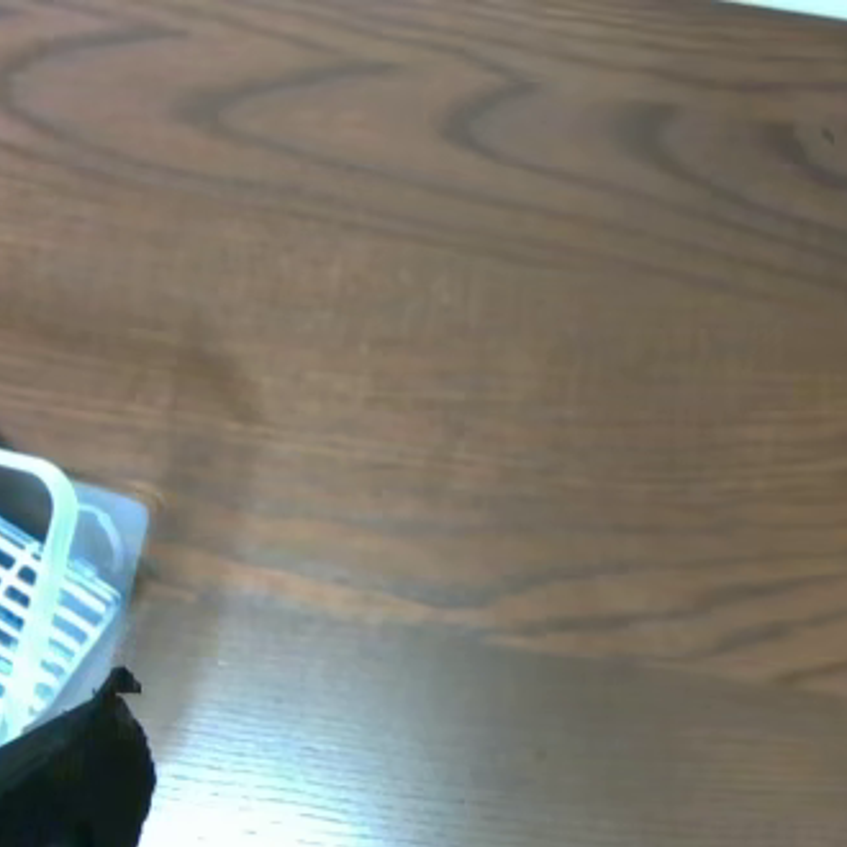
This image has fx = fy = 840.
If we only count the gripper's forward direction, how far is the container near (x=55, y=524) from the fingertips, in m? 0.201 meters
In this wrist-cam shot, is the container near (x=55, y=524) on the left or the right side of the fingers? left
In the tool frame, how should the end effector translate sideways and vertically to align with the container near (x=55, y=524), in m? left: 0.184 meters, down: 0.081 meters
